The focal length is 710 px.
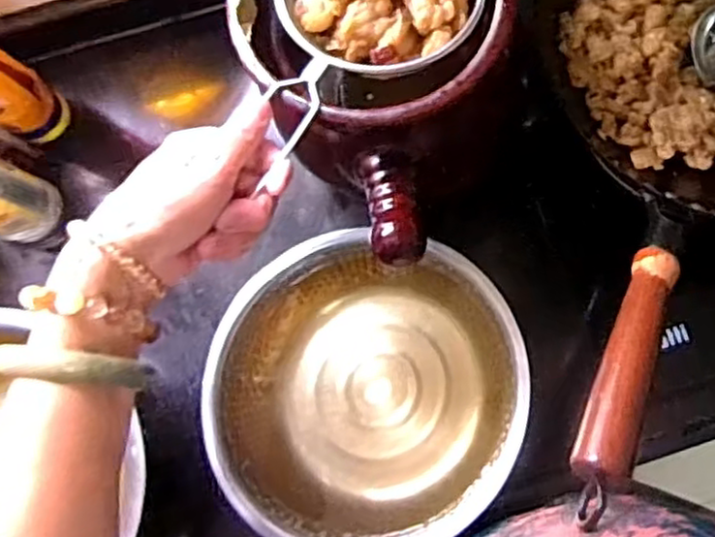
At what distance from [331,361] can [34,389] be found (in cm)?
30.1

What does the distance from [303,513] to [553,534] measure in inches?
9.68

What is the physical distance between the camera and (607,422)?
384 mm

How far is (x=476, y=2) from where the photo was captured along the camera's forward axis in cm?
45.7

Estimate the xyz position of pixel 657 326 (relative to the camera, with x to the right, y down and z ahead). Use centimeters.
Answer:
(18.7, 3.6, 41.3)

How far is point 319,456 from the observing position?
60.7cm

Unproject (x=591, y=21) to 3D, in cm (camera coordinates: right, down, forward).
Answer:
(19.5, -20.4, 54.1)

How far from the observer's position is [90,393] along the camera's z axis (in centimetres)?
38.1

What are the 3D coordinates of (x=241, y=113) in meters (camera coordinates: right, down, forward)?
(-0.065, -0.096, 0.444)

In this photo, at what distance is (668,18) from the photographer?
1.830 feet

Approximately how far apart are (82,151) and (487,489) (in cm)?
50.9

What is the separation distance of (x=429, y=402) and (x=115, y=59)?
0.497 meters

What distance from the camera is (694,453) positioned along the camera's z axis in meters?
1.343

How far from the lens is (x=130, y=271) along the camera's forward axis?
40.3cm

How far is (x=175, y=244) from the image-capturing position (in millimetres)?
413

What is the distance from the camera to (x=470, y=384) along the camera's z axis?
590 millimetres
